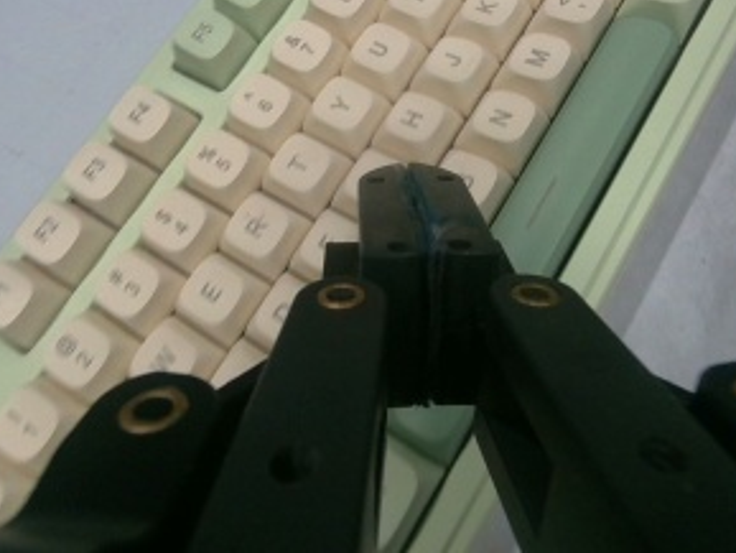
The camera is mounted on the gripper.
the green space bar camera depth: 14.1 cm
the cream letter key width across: 1.9 cm
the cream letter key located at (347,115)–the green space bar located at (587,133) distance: 6.4 cm
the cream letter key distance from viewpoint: 15.5 cm
